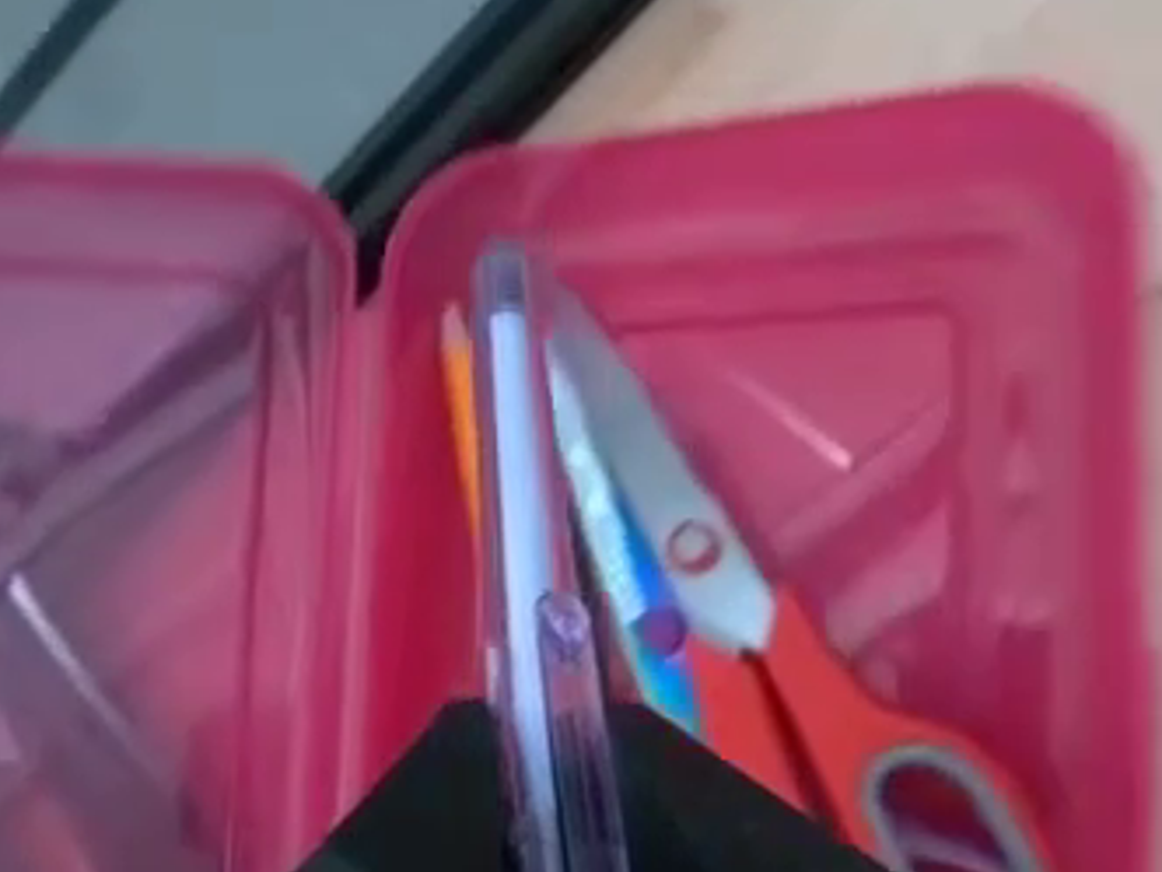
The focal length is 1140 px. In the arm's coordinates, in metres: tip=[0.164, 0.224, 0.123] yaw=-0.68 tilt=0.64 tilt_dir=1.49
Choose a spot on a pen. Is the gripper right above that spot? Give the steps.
Pen: at (554, 726)
Going straight down, the gripper lands at: (553, 757)
Offset right in the picture ≈ 0.003 m
Offset up in the picture ≈ 0.003 m
Picture right, in the arm's axes = (cos(yaw), sin(yaw)) = (cos(-0.68), sin(-0.68)) = (0.778, -0.629)
Picture up, in the arm's axes = (-sin(yaw), cos(yaw)) = (0.629, 0.778)
Move = offset right × picture right + offset up × picture up = 0.003 × (0.778, -0.629) + 0.003 × (0.629, 0.778) = (0.004, 0.000) m
Goal = tip + move = (0.164, 0.224) + (0.004, 0.000) = (0.168, 0.224) m
Distance to move = √(0.004² + 0.000²) = 0.004 m
Lined up (within 0.02 m)? 0.004 < 0.02, so yes
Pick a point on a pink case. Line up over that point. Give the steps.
Pink case: at (1072, 446)
Going straight down, the gripper lands at: (553, 757)
Offset right in the picture ≈ 0.062 m
Offset up in the picture ≈ 0.058 m
Picture right, in the arm's axes = (cos(yaw), sin(yaw)) = (cos(-0.68), sin(-0.68)) = (0.778, -0.629)
Picture up, in the arm's axes = (-sin(yaw), cos(yaw)) = (0.629, 0.778)
Move = offset right × picture right + offset up × picture up = 0.062 × (0.778, -0.629) + 0.058 × (0.629, 0.778) = (0.085, 0.006) m
Goal = tip + move = (0.164, 0.224) + (0.085, 0.006) = (0.249, 0.230) m
Distance to move = √(0.085² + 0.006²) = 0.085 m
Already lined up (within 0.02 m)? 0.085 ≥ 0.02, so no
